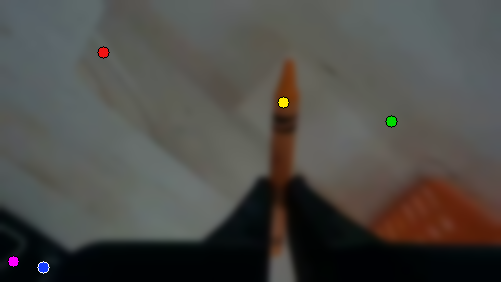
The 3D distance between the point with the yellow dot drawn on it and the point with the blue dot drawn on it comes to 257 mm.
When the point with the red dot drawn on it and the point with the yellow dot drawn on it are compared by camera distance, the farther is the point with the red dot drawn on it.
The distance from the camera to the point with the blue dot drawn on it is 212 mm.
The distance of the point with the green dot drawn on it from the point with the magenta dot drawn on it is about 270 mm.
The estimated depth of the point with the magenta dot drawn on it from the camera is 187 mm.
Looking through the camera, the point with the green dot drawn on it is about 122 mm away.
